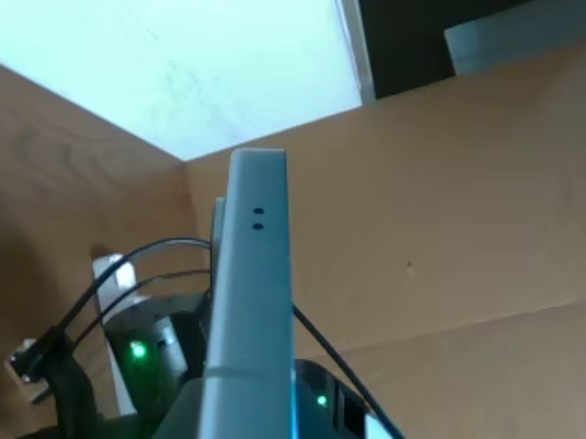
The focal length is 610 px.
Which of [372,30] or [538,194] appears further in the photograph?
[538,194]

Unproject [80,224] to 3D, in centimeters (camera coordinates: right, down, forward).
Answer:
(-25.6, 0.6, 70.8)

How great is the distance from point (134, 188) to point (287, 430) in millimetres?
865

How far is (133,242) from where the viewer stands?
2.770 feet

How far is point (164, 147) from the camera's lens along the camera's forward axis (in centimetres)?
104.4

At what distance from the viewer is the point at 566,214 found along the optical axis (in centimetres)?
98.3

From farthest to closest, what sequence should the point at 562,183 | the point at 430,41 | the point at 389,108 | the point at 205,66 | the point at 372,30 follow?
1. the point at 389,108
2. the point at 562,183
3. the point at 430,41
4. the point at 372,30
5. the point at 205,66

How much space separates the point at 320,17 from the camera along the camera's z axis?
718mm

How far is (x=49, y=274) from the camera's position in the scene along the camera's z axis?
61.4 cm

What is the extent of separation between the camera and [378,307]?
40.75 inches

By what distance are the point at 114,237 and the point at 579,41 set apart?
79.6 cm

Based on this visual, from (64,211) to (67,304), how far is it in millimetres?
110

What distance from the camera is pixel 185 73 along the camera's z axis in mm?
768

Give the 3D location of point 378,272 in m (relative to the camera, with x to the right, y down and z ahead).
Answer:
(0.141, 0.089, 1.040)

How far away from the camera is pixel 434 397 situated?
39.47 inches

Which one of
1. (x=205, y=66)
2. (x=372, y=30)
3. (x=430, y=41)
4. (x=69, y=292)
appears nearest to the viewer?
(x=69, y=292)

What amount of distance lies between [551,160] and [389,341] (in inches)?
15.31

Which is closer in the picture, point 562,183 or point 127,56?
point 127,56

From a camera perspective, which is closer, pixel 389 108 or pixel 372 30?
pixel 372 30

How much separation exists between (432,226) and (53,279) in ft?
2.08

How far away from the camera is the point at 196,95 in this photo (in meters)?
0.85

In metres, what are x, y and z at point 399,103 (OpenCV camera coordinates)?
(0.180, -0.202, 1.062)

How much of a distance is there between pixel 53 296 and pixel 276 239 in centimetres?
57.3
